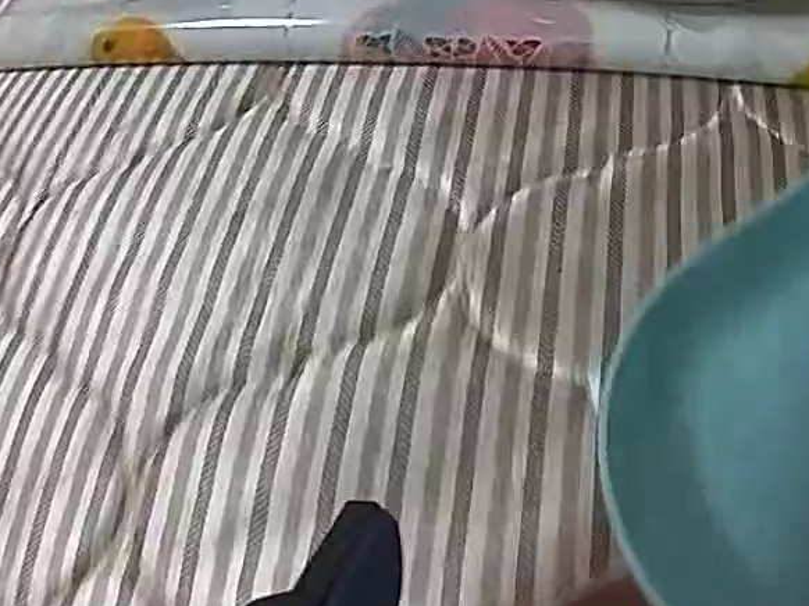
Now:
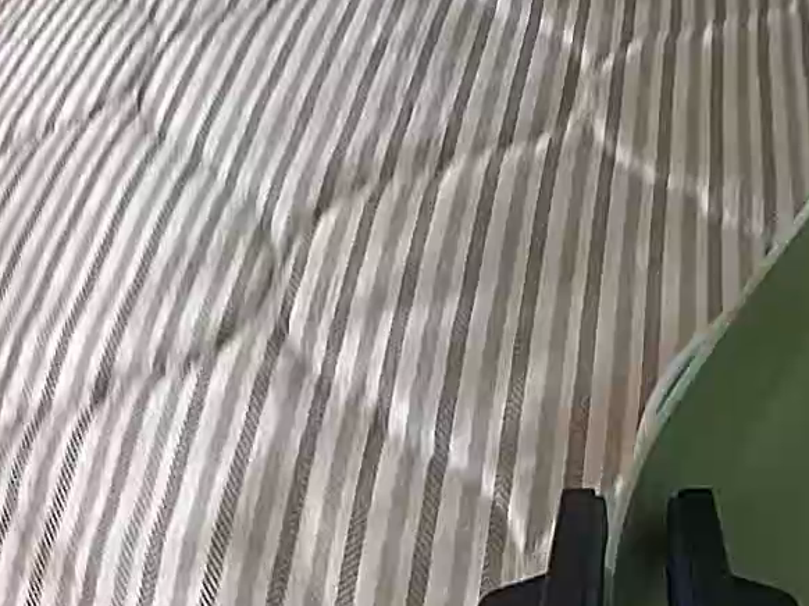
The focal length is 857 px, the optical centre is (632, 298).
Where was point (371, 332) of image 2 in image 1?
[222, 571]
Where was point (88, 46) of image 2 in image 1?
out of view
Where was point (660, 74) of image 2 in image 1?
[549, 228]
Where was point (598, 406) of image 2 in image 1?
out of view
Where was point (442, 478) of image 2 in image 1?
out of view
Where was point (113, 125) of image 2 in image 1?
out of view
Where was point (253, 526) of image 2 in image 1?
out of view
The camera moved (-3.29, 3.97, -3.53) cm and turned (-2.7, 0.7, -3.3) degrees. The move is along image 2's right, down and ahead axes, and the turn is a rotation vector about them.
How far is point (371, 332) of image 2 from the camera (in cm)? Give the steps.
In image 1: (222, 571)
Lens distortion: too large to triangulate
Depth ~ 20.8 cm
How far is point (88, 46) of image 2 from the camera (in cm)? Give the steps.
In image 1: out of view, so can't triangulate
Depth ~ 25.2 cm
